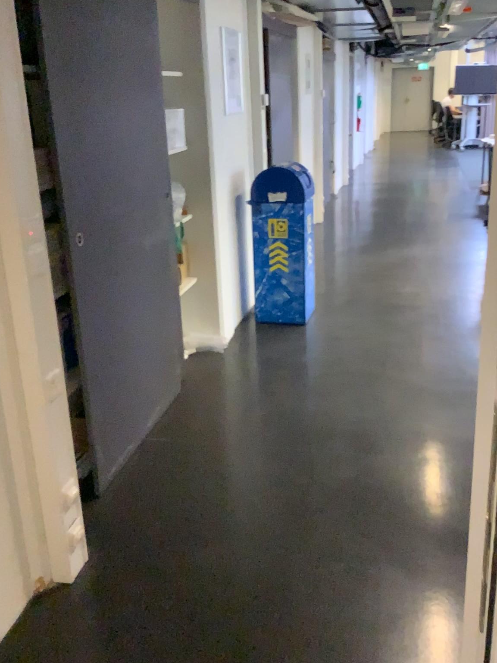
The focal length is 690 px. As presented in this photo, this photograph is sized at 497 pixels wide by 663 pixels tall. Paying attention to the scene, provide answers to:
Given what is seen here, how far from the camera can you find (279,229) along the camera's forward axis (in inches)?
180

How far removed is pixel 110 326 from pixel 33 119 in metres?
1.06

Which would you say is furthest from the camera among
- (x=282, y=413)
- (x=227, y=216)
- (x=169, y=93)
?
(x=227, y=216)

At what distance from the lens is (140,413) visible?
3230 mm

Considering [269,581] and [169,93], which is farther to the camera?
[169,93]

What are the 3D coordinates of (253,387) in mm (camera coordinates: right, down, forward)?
(28, 309, 3817)

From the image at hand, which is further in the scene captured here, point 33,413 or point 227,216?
point 227,216

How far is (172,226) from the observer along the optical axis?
12.4ft

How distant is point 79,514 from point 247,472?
0.82 m

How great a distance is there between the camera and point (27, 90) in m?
1.96

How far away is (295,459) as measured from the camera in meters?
3.06

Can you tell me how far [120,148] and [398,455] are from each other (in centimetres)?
178

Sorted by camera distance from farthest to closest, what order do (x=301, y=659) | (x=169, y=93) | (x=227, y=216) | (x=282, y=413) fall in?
1. (x=227, y=216)
2. (x=169, y=93)
3. (x=282, y=413)
4. (x=301, y=659)

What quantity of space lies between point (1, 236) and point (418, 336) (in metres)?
3.07

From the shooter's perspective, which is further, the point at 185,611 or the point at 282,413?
the point at 282,413

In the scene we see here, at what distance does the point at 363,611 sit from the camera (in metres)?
2.17

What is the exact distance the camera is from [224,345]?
4.48 metres

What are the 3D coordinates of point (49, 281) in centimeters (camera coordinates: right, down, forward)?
(-62, -16, 218)

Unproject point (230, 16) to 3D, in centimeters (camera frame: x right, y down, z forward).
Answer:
(-11, -201, 434)

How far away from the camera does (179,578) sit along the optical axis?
2.36 m

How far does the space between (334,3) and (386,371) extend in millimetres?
2648

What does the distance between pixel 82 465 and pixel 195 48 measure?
241cm

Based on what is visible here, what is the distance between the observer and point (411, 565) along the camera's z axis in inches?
92.8
